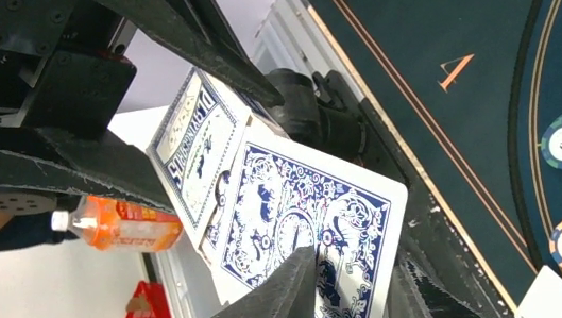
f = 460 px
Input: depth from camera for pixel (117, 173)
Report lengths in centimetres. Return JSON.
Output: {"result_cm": 23.0}
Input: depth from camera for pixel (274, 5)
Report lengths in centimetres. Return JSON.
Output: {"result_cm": 72.8}
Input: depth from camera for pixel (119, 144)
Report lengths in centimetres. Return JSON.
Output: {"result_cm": 25.8}
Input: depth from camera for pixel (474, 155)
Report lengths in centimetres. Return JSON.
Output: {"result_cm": 41.3}
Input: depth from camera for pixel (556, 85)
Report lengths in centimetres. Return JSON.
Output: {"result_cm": 35.5}
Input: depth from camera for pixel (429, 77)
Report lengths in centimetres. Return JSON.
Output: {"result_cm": 47.0}
